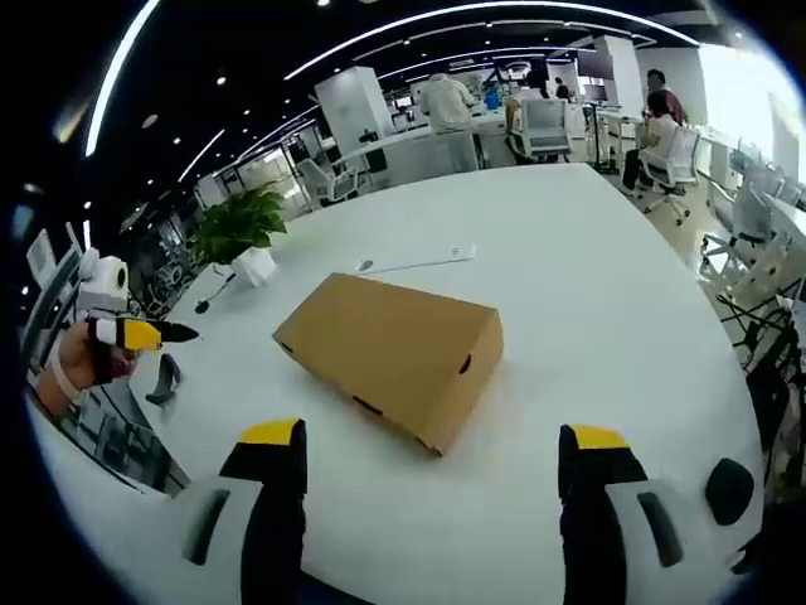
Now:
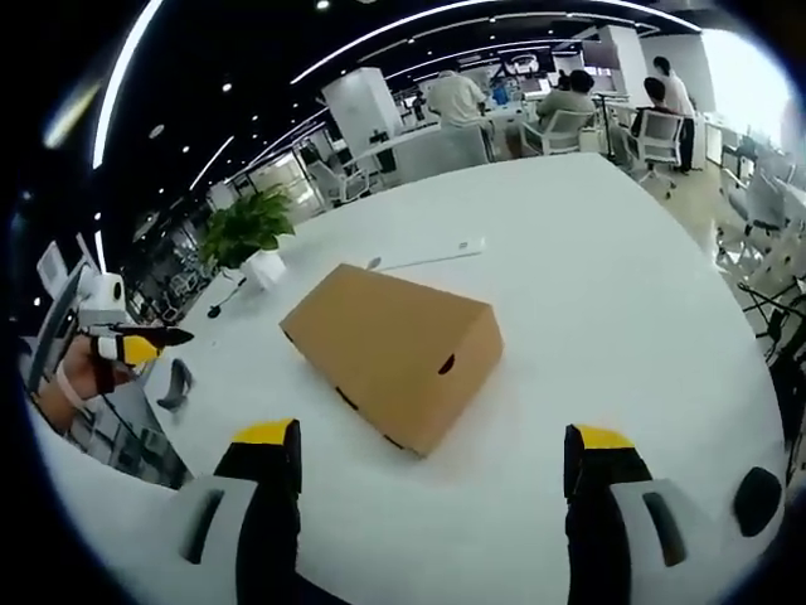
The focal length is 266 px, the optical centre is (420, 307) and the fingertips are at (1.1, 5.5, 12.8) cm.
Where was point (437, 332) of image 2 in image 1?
[450, 335]
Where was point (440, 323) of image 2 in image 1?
[450, 327]
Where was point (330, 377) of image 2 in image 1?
[338, 382]
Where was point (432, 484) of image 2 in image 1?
[445, 483]
